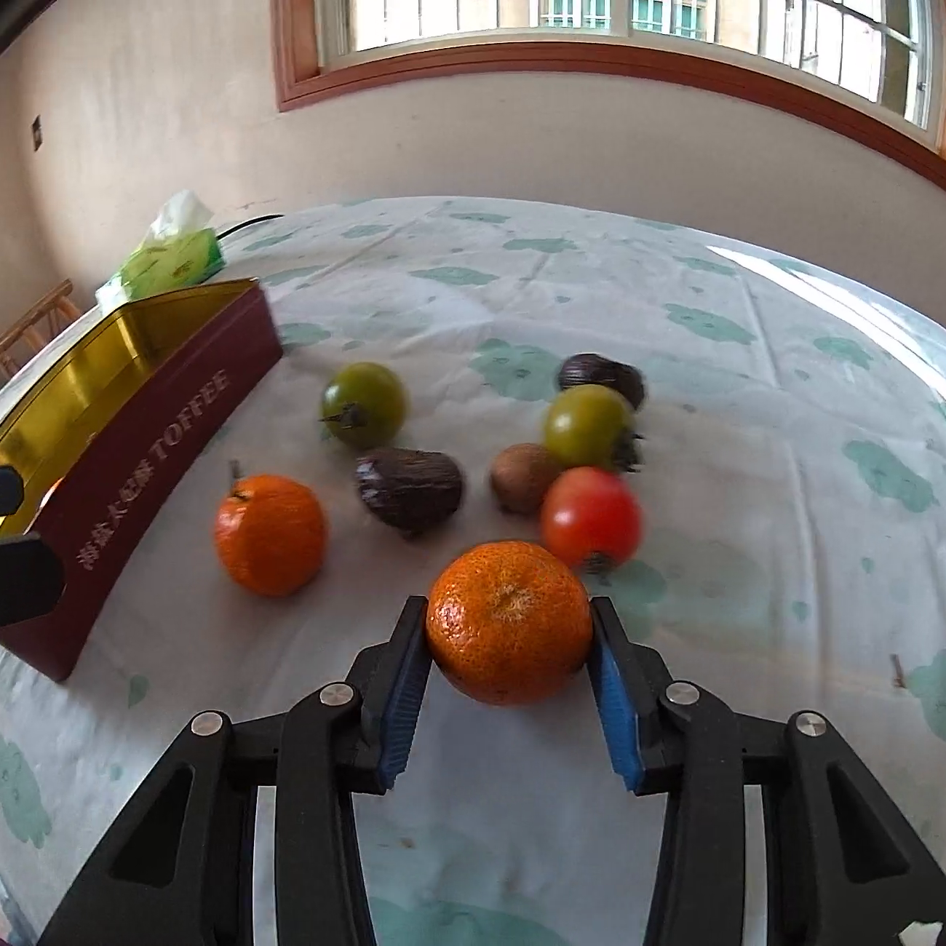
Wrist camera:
[request] From this photo, how wide is the red tomato at [589, 517]? (in cm) Roughly is fine. Just the number.
[reply] 3
[request] For a 2 centimeters opening, is the dark brown fruit at [411, 490] narrow enough? True or false?
[reply] False
[request] So how far away from us is the orange at [509, 615] in this picture? (in cm) Roughly is fine. Just the number.
[reply] 9
[request] Does a 5.9 centimeters opening suffice to grasp the orange at [509, 615] across its width? True or false?
[reply] True
